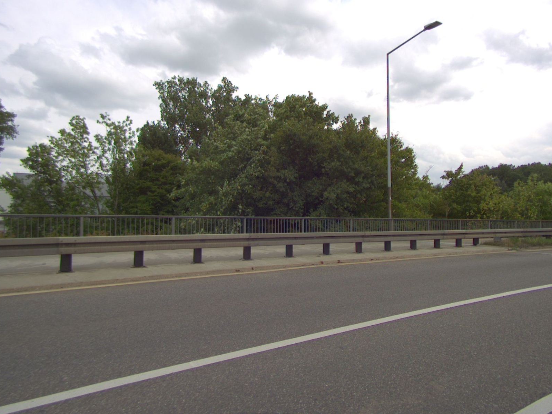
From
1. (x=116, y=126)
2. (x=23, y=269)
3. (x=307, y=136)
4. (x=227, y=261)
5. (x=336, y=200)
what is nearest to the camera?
(x=23, y=269)

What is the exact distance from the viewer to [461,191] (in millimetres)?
26795

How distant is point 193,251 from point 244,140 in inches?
410

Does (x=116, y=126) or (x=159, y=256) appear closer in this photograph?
(x=159, y=256)

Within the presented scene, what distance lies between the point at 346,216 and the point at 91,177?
96.8 feet

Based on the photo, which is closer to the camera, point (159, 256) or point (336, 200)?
point (159, 256)

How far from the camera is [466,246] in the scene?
12923 millimetres

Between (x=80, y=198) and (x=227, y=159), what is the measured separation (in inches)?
945

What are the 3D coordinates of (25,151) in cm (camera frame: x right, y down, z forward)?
(-2365, -502, 3123)

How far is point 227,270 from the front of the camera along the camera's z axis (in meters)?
7.37

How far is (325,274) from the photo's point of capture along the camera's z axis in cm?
735

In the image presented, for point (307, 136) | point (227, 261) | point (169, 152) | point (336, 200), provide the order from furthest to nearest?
point (169, 152) > point (307, 136) > point (336, 200) > point (227, 261)

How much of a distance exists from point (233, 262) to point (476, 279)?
516cm

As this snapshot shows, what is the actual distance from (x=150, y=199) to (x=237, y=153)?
20.1 metres

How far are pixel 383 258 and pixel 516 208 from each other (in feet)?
56.7

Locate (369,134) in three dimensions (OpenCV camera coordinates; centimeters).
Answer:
(492, -367, 1813)

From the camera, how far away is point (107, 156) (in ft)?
109

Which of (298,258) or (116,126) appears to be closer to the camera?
(298,258)

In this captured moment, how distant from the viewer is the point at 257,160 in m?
19.5

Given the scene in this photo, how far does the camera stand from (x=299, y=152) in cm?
1945

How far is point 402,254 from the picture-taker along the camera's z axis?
1065 cm

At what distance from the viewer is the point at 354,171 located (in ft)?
59.2

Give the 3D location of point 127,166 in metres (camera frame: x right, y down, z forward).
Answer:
(-15.05, -3.94, 33.82)
